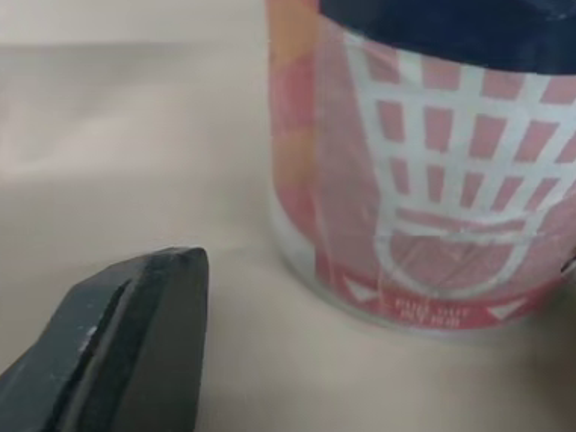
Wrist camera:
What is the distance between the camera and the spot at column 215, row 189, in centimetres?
11.9
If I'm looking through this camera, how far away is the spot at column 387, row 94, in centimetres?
6.5
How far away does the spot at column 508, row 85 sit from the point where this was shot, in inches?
2.3
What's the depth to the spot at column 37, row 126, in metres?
0.134
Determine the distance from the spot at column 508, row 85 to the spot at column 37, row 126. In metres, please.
0.108
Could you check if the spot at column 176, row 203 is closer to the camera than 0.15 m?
Yes.
